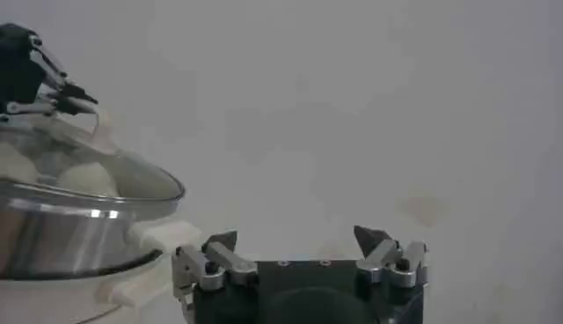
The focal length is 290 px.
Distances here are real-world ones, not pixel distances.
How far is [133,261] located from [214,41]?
55.8 cm

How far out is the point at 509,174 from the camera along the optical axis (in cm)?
60.0

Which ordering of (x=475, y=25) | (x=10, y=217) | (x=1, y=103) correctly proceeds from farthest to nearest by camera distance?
(x=475, y=25) > (x=1, y=103) > (x=10, y=217)

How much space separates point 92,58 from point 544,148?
41.64 inches

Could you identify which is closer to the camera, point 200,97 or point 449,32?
point 449,32

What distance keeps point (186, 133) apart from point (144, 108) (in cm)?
12.4

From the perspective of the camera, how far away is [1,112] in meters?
0.26

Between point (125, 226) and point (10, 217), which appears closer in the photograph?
point (10, 217)

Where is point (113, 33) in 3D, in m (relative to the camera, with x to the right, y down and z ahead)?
(-0.431, -0.336, 0.716)

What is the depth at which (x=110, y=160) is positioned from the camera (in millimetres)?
469

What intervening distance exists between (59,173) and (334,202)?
506mm

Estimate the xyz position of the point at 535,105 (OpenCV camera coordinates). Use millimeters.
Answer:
(512, -124, 576)

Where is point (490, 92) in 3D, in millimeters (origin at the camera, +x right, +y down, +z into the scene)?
(429, -153, 588)

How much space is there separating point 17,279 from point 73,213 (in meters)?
0.06

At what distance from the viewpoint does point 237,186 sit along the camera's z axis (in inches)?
26.58

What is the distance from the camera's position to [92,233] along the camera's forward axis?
0.25 m

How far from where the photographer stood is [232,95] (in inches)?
26.75

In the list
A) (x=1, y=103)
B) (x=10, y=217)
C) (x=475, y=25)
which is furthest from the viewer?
(x=475, y=25)

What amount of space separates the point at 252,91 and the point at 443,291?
630 mm

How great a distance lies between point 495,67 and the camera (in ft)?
1.90

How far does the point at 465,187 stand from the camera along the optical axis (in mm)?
614

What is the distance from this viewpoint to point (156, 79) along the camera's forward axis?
702 millimetres

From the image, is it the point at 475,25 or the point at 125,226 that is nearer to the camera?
the point at 125,226
